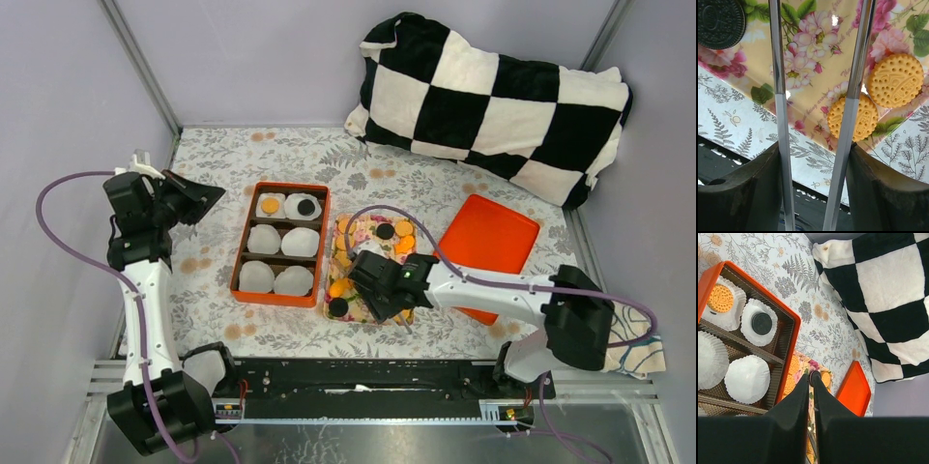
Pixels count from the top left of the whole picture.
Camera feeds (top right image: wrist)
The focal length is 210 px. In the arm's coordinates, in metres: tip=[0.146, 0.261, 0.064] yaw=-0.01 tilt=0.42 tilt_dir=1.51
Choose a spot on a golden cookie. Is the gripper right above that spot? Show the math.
Golden cookie: pixel (895, 79)
Going straight down, the gripper lands at: (814, 110)
Error right in the picture ≈ 0.070 m
Error up in the picture ≈ 0.034 m
Picture right, in the arm's axes = (cos(yaw), sin(yaw)) = (cos(-0.01), sin(-0.01)) = (1.000, -0.010)
Picture up, in the arm's axes = (-sin(yaw), cos(yaw)) = (0.010, 1.000)
Move = error right × picture right + error up × picture up = 0.070 × (1.000, -0.010) + 0.034 × (0.010, 1.000) = (0.070, 0.033) m
Goal = tip + move = (0.146, 0.261) + (0.070, 0.033) = (0.216, 0.294) m
Length of the move = √(0.070² + 0.033²) = 0.077 m
Lined up (within 0.02 m)? 0.077 ≥ 0.02, so no
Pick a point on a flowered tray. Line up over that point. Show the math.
Flowered tray: pixel (909, 29)
Going straight down, the gripper lands at: (814, 110)
Error right in the picture ≈ 0.078 m
Error up in the picture ≈ 0.073 m
Picture right, in the arm's axes = (cos(yaw), sin(yaw)) = (cos(-0.01), sin(-0.01)) = (1.000, -0.010)
Picture up, in the arm's axes = (-sin(yaw), cos(yaw)) = (0.010, 1.000)
Move = error right × picture right + error up × picture up = 0.078 × (1.000, -0.010) + 0.073 × (0.010, 1.000) = (0.079, 0.072) m
Goal = tip + move = (0.146, 0.261) + (0.079, 0.072) = (0.225, 0.333) m
Length of the move = √(0.079² + 0.072²) = 0.107 m
Lined up before the move (within 0.02 m)? 0.107 ≥ 0.02, so no
